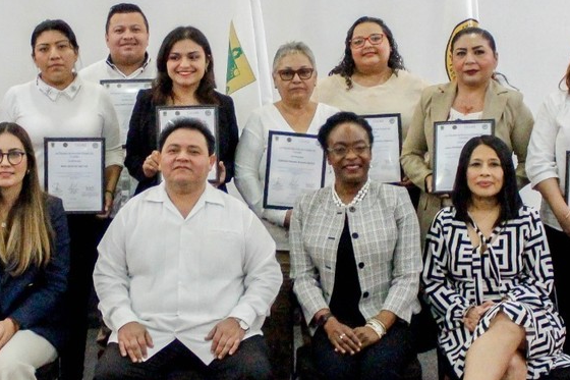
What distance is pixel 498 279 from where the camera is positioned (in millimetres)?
3153

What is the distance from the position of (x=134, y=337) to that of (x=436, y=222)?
1185mm

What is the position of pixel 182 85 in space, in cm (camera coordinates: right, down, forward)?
(-41, -42, 345)

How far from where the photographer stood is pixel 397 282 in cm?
319

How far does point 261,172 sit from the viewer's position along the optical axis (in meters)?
3.61

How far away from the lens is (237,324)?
295cm

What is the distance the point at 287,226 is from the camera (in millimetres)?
3527

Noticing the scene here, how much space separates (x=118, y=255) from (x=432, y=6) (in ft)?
11.6

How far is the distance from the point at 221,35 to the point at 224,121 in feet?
7.98

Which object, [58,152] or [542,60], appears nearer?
[58,152]

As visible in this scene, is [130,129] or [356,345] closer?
[356,345]

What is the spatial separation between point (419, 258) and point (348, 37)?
116cm

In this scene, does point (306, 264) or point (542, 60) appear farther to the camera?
point (542, 60)

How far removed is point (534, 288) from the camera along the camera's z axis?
3183mm

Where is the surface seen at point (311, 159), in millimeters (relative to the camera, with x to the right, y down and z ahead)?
(104, -122, 3492)

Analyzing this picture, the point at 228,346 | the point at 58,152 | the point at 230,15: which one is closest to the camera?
the point at 228,346

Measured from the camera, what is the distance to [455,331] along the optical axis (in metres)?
3.11

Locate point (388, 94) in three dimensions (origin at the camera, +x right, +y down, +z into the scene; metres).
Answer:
(0.45, -0.42, 3.86)

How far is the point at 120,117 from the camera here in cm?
400

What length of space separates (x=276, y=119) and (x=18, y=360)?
1.42 m

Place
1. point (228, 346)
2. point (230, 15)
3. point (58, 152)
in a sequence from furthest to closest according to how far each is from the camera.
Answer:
point (230, 15), point (58, 152), point (228, 346)

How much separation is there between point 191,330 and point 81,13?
338 centimetres

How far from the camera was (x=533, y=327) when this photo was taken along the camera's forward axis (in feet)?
10.0
